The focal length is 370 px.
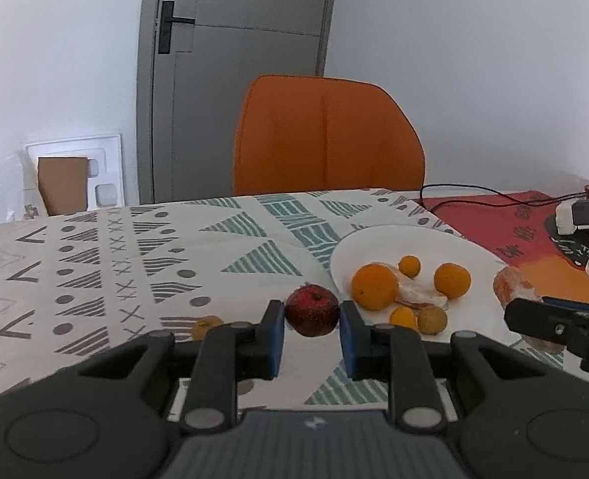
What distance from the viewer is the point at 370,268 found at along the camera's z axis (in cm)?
32.5

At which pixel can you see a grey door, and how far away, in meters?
(243, 38), 1.472 meters

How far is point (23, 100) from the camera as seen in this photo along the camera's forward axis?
3.895 ft

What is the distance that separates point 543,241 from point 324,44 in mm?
1486

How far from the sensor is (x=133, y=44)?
1.298 meters

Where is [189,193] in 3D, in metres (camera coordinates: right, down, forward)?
(-0.506, -0.217, 1.724)

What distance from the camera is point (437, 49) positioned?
1.032 metres

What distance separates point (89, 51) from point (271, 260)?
4.682 ft

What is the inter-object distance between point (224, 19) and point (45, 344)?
61.22 inches

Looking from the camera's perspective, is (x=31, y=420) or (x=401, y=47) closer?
(x=31, y=420)

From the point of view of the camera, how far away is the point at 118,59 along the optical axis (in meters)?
1.304

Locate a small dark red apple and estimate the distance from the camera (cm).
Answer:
(311, 309), 13.6 cm

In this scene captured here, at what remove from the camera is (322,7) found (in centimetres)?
153.7

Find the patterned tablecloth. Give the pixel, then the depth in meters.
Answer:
(117, 266), 0.352 meters

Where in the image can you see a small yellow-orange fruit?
[402, 317]

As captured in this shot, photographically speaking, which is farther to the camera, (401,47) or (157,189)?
(157,189)

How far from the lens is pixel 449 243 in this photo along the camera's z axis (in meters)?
0.402

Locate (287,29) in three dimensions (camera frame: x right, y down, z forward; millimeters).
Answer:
(-45, -972, 1529)

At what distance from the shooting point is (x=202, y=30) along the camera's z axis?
4.539 ft

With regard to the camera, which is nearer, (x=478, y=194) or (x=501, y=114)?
(x=478, y=194)

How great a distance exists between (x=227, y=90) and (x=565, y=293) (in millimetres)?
1538

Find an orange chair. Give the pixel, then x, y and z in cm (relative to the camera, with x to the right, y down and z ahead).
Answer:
[325,137], at (7.1, -23.5, 83.3)
